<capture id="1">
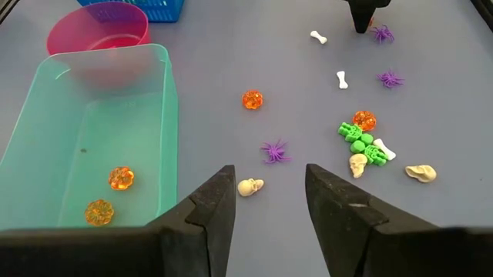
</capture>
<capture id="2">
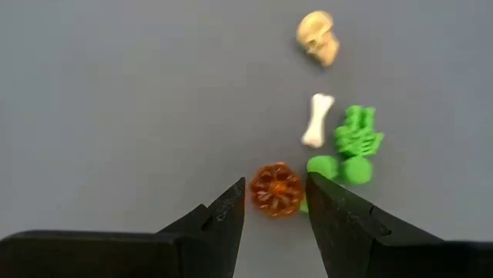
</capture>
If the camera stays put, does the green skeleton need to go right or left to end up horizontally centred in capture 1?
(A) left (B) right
A
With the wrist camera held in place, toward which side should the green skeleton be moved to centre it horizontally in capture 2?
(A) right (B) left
B
